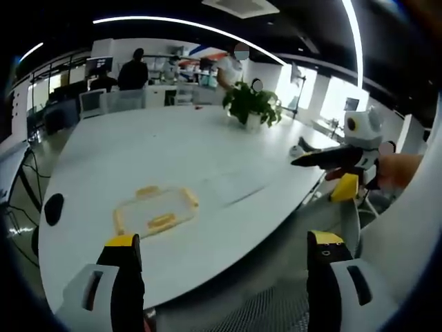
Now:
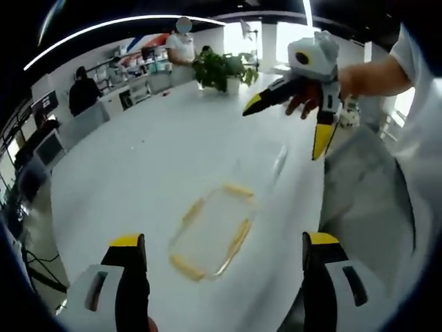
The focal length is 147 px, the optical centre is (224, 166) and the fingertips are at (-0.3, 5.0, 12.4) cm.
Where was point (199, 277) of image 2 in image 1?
[120, 232]
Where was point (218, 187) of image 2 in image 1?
[178, 188]
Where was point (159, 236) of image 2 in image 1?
[118, 196]
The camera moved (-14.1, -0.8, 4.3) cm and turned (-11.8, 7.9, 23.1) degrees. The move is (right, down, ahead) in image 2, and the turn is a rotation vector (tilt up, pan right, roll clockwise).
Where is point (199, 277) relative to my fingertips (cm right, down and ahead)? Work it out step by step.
Same point in image 1: (120, 232)
Lens distortion: too large to triangulate
Depth ≈ 18.4 cm
Right of the camera ≈ -4.1 cm
Down from the camera ≈ 18.0 cm
From the fingertips = (right, down, depth) − fingertips = (-4.1, 18.0, 18.4) − (-0.3, 5.0, 12.4) = (-3.8, 13.0, 6.0) cm
Between the fingers? no
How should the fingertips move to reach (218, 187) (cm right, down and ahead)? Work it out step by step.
Same point in image 1: (178, 188)
Lens distortion: small
Corrected for the turn = (178, 188) rotated by (11.8, -7.9, -23.1) degrees = (163, 179)
Parallax in x = 163 − 218 = -55 px
Pixels from centre = 163 − 224 = -61 px
Depth = (focal length × move right − pixels from centre × move ahead) ÷ parallax = (147 × (-14.1) − (-61) × 4.3) ÷ (-55) = (-2072.7 − (-262.3)) ÷ (-55) = -1810.4 ÷ (-55) = 32.9 cm
Right of the camera = (x − centre x) × depth ÷ focal length = (218 − 224) × 32.9 ÷ 147 = -1.3 cm
Down from the camera = (y − centre y) × depth ÷ focal length = (187 − 166) × 32.9 ÷ 147 = 4.7 cm
From the fingertips = (right, down, depth) − fingertips = (-1.3, 4.7, 32.9) − (-0.3, 5.0, 12.4) = (-1.0, -0.3, 20.5) cm
Between the fingers? no
